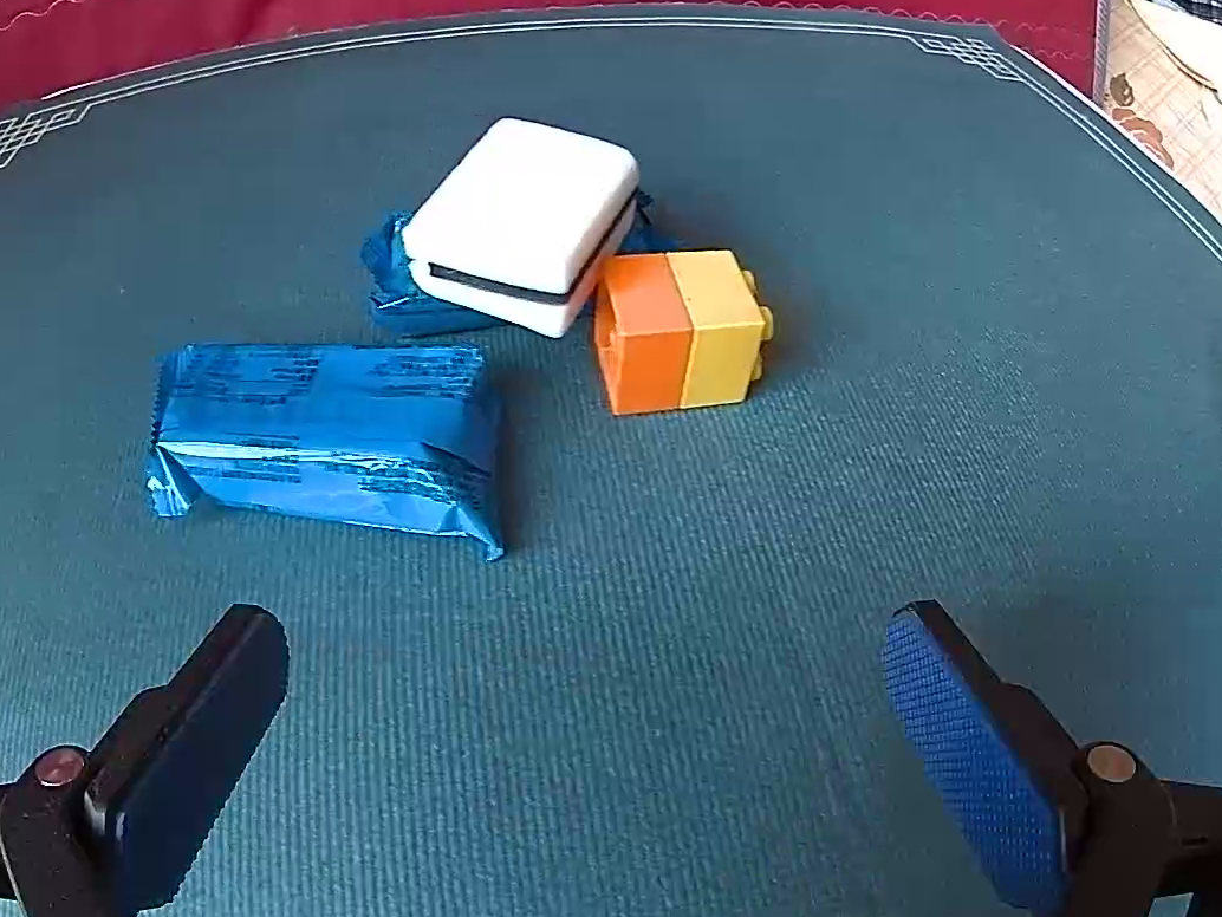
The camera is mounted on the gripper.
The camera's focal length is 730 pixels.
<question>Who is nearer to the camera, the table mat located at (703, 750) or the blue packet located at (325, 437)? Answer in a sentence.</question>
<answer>Out of the table mat located at (703, 750) and the blue packet located at (325, 437), closest to the camera is the table mat.</answer>
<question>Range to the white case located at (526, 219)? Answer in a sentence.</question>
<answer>Relative to the camera, the white case located at (526, 219) sits at a depth of 18.1 cm.</answer>
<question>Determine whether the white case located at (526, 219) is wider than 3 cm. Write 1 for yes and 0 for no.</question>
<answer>1</answer>
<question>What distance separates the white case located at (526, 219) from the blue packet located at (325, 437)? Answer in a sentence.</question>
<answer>distance from the white case located at (526, 219) to the blue packet located at (325, 437) is roughly 7.4 cm</answer>
